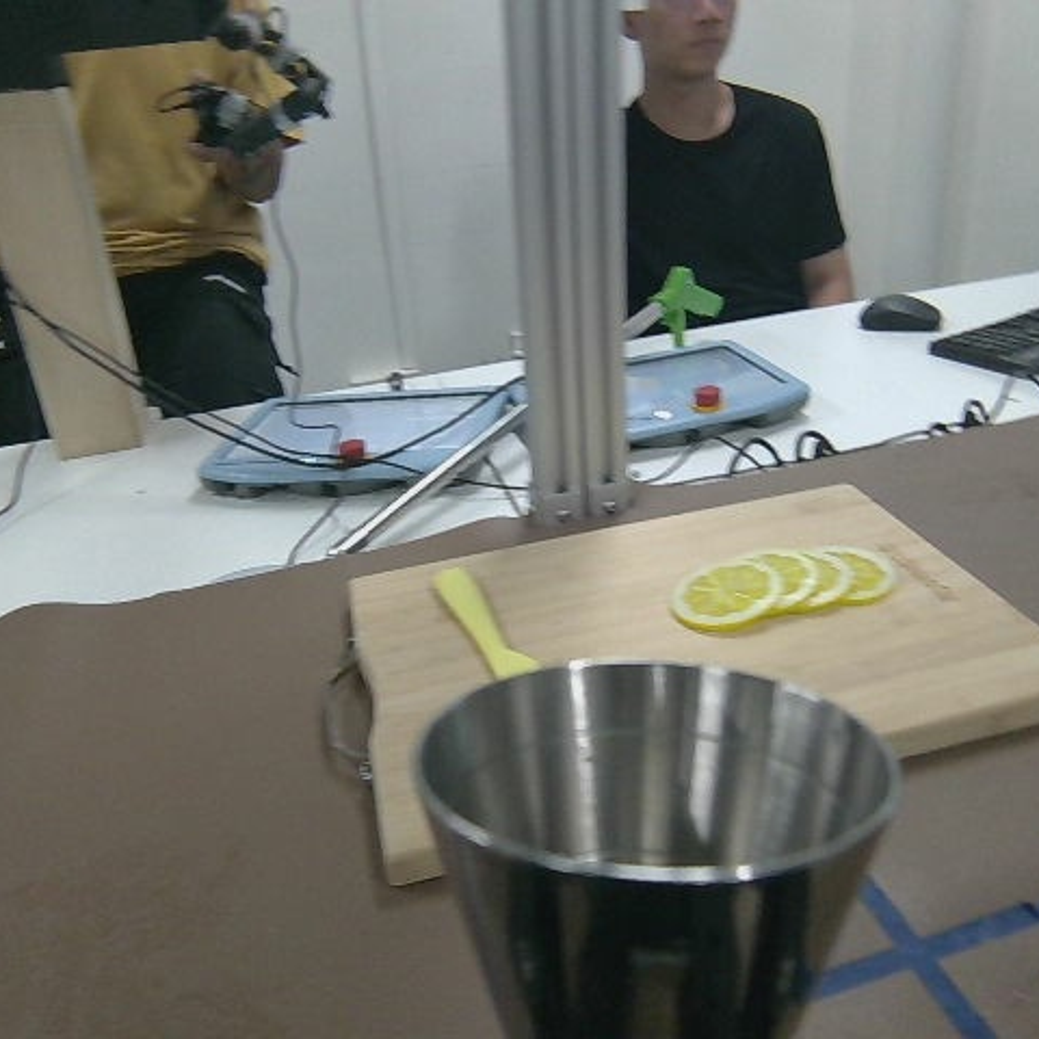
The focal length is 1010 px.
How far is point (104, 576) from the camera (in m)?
0.89
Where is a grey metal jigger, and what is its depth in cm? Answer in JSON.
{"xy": [659, 832], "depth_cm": 13.4}
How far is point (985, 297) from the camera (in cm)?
142.6
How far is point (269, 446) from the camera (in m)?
1.06
